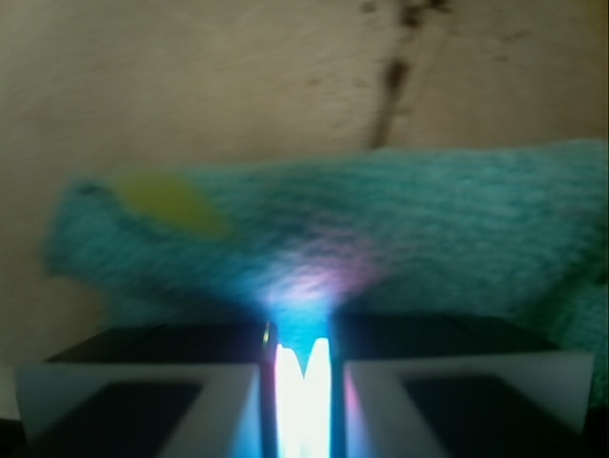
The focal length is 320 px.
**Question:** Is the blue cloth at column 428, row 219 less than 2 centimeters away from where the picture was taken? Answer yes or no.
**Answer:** No.

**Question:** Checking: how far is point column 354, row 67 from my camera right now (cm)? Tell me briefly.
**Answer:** The depth of point column 354, row 67 is 5.9 centimeters.

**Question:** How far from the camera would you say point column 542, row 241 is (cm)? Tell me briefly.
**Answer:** Looking through the camera, point column 542, row 241 is about 5.9 centimeters away.

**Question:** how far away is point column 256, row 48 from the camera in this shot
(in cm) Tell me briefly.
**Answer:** Looking through the camera, point column 256, row 48 is about 5.6 centimeters away.

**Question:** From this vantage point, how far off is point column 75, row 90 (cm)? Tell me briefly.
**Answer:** The range from the camera to point column 75, row 90 is 5.3 centimeters.

